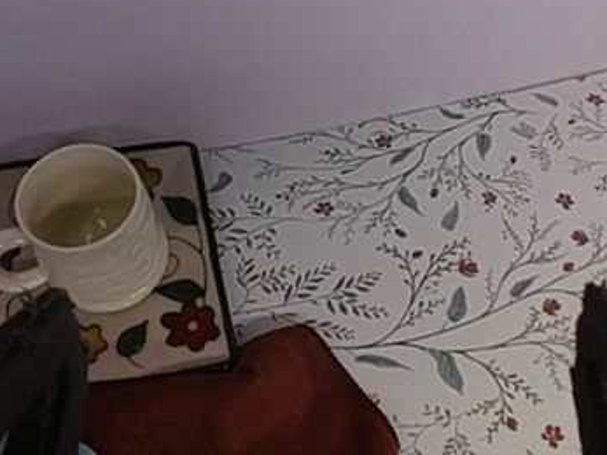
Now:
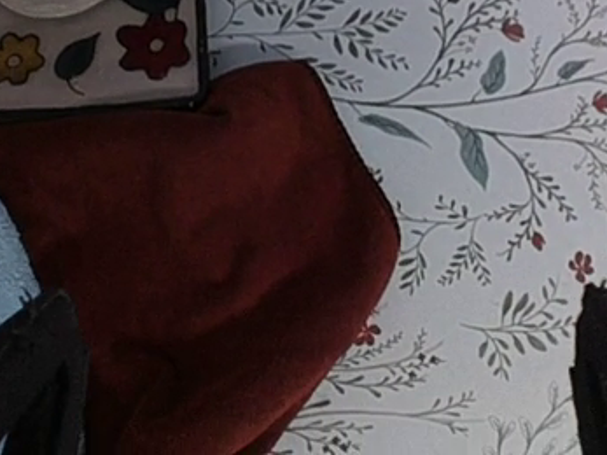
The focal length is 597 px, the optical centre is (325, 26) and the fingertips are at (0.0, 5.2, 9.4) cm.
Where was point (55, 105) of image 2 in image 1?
[121, 377]
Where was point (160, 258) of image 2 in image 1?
out of view
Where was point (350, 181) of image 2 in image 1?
[354, 406]
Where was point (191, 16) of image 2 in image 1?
[216, 302]
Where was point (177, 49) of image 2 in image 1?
[209, 328]
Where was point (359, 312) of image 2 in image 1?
out of view
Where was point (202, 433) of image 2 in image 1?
out of view
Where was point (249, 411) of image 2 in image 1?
out of view
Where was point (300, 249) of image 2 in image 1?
out of view
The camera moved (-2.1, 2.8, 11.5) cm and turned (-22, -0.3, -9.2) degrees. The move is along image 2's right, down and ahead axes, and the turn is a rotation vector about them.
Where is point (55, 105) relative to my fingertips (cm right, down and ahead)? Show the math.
In image 1: (121, 377)
Lens distortion: too large to triangulate
Depth ≈ 28.2 cm
Right of the camera ≈ -13.8 cm
Down from the camera ≈ 4.1 cm
From the fingertips = (right, down, depth) − fingertips = (-13.8, 4.1, 28.2) − (0.0, 5.2, 9.4) = (-13.8, -1.1, 18.8) cm
Between the fingers? no
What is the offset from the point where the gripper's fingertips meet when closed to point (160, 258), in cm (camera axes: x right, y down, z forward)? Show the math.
In image 1: out of view, so can't triangulate
Depth ≈ 25.7 cm
Right of the camera ≈ -7.7 cm
Down from the camera ≈ 10.8 cm
From the fingertips = (right, down, depth) − fingertips = (-7.7, 10.8, 25.7) − (0.0, 5.2, 9.4) = (-7.7, 5.6, 16.3) cm
Between the fingers? no
